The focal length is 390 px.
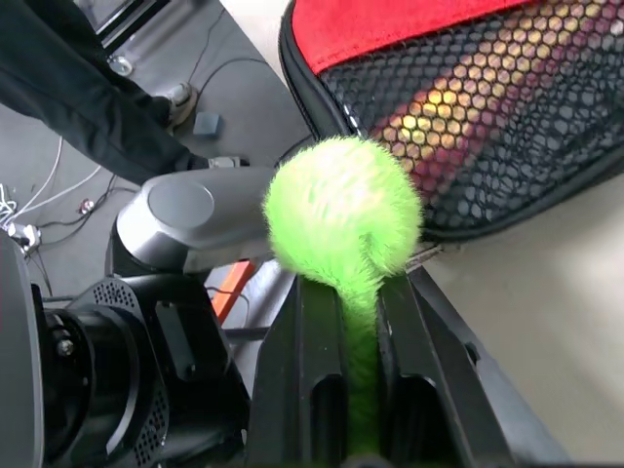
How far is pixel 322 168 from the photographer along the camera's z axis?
0.073 meters

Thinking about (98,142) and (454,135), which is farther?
(98,142)

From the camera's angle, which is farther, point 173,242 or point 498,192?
point 173,242

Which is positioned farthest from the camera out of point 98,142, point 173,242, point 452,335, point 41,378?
point 98,142

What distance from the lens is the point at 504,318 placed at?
0.432ft

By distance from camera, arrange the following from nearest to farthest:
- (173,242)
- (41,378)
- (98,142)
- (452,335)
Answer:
1. (452,335)
2. (41,378)
3. (173,242)
4. (98,142)

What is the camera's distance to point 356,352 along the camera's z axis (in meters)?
0.070

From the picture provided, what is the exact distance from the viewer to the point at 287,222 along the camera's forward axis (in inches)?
2.95

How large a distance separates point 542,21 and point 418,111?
4.8 centimetres

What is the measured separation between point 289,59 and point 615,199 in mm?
125

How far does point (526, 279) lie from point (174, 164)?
991 mm

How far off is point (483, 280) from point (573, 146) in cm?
5.1

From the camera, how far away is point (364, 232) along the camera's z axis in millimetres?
71

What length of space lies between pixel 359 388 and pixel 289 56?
12.8cm

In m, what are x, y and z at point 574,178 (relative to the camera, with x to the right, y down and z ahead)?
(0.082, -0.017, 0.116)

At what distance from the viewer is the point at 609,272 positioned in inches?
4.88

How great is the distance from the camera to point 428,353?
6.2cm

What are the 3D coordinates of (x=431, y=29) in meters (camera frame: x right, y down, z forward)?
(0.043, -0.070, 0.131)

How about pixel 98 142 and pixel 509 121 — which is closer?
pixel 509 121

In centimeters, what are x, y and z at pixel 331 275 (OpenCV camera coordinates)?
(0.5, 0.8, 7.3)

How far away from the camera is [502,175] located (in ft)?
0.394

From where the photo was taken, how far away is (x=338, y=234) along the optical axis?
0.231 ft

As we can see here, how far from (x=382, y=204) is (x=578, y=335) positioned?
0.100 m
